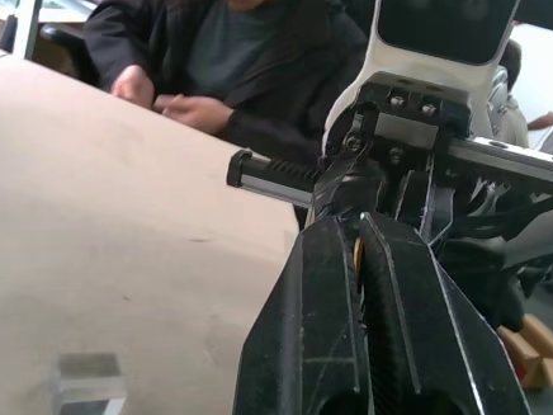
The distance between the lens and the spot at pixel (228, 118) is 885 millimetres.
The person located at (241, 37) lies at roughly 965 millimetres from the camera.
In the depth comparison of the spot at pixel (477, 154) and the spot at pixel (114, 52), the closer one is the spot at pixel (477, 154).
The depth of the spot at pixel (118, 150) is 527 millimetres.
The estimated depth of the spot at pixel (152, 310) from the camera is 321 millimetres.
